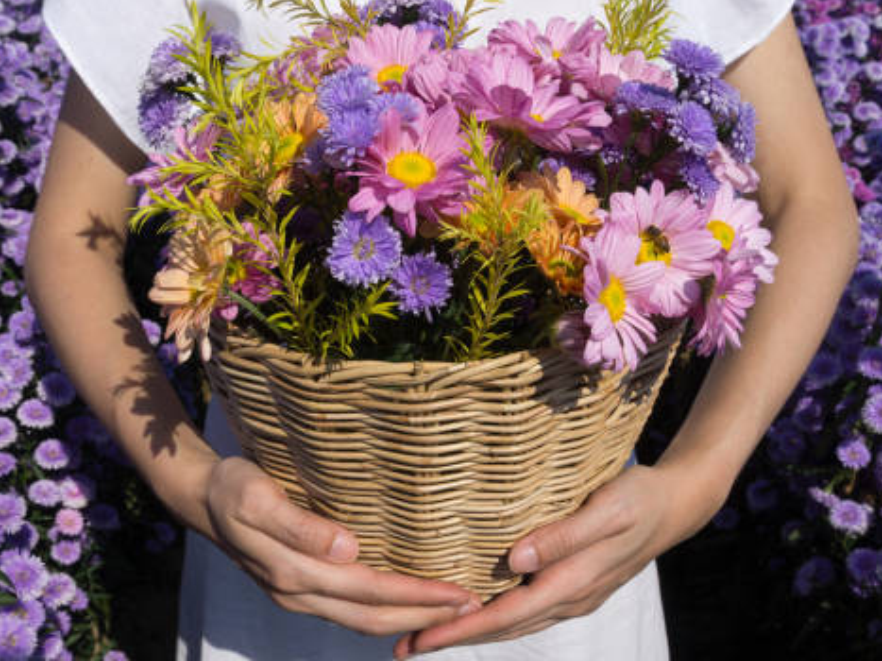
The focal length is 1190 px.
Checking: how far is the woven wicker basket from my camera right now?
55.0cm.
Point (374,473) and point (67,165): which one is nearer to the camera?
Point (374,473).
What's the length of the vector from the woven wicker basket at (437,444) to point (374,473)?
4.6cm.
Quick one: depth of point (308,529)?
61.3cm.
